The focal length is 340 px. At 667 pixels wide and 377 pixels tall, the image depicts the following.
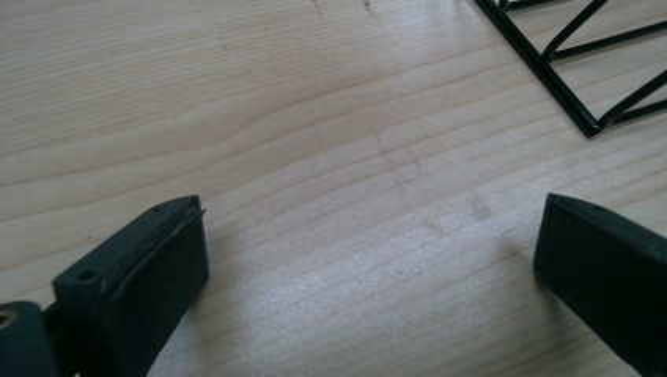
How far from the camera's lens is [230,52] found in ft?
0.45

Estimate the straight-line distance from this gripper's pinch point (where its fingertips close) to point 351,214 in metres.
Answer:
0.009

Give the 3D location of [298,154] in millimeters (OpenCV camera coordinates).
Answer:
(-11, -11, 115)

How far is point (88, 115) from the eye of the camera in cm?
12.3

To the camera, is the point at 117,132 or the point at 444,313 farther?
the point at 117,132

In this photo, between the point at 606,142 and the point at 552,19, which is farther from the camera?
the point at 552,19

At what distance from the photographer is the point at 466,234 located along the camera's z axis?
0.10 meters

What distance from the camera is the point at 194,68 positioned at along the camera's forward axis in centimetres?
13.2

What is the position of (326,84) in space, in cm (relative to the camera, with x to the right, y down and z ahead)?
(-0.2, -3.9, 12.8)

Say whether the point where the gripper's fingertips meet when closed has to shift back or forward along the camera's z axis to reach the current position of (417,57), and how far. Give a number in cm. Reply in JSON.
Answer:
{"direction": "forward", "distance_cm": 2.1}

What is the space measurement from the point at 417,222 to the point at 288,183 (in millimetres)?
42

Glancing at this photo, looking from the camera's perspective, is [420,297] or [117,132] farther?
[117,132]

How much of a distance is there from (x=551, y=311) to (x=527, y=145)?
54 millimetres

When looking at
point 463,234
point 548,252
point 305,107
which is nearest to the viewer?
point 548,252

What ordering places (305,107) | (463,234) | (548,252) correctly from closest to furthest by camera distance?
(548,252) < (463,234) < (305,107)

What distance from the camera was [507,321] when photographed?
0.09 m

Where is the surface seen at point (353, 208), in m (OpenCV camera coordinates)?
(0.007, 0.006, 0.106)

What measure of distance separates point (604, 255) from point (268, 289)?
0.08m

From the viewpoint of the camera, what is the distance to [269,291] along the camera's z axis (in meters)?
0.10

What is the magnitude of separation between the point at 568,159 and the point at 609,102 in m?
0.03

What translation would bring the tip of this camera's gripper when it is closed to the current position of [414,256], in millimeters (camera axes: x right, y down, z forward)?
(13, 14, -13)

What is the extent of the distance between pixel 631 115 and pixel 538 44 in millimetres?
42

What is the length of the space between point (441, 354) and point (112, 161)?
4.66 inches

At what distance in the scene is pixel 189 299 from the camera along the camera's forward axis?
7.9cm

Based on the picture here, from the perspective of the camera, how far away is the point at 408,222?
0.10m

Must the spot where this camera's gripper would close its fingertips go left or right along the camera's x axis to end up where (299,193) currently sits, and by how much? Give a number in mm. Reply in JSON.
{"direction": "left", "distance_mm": 21}

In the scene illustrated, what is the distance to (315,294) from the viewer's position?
3.74 inches
